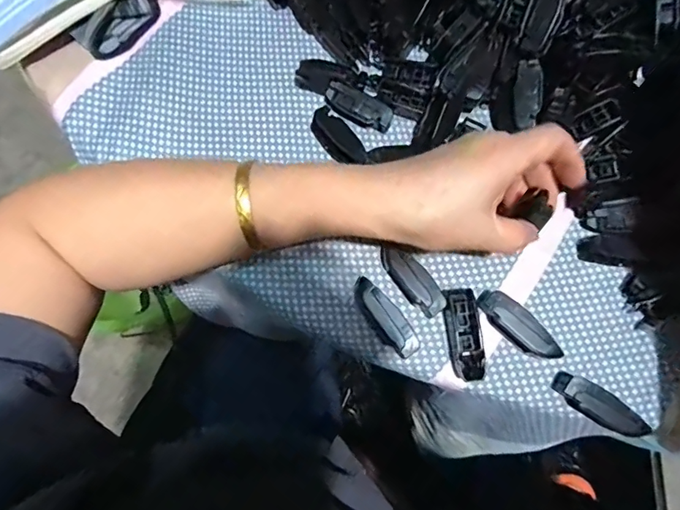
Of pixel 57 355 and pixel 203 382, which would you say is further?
pixel 203 382

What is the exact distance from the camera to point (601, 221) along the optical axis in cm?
30.9

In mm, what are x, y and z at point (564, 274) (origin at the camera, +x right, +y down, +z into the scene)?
(148, 13, 314)

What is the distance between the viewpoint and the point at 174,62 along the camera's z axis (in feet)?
1.133

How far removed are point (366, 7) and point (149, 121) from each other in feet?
0.568

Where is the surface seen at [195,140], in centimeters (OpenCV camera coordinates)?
(-10.2, -8.1, 33.6)

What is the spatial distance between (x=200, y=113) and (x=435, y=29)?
0.173 meters

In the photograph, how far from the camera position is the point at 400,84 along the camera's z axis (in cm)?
33.2

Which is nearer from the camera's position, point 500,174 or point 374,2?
point 500,174

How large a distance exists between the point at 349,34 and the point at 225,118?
107 mm

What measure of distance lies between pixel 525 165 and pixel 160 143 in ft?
0.786

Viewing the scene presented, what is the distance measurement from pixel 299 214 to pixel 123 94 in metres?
0.184

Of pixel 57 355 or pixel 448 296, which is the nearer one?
pixel 57 355

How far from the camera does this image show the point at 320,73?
33.5cm

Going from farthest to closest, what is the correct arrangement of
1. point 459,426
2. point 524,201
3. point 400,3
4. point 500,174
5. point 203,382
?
point 203,382 > point 459,426 > point 400,3 > point 524,201 > point 500,174

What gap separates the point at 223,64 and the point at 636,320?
0.333m

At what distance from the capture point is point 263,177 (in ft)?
0.867

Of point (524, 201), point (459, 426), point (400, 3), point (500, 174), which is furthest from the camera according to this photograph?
point (459, 426)

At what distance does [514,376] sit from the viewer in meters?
0.298

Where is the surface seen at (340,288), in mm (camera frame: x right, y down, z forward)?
(0, 22, 310)

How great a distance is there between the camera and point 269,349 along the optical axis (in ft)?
1.715

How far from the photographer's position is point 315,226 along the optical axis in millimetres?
258

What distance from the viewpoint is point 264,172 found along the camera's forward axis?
266 mm
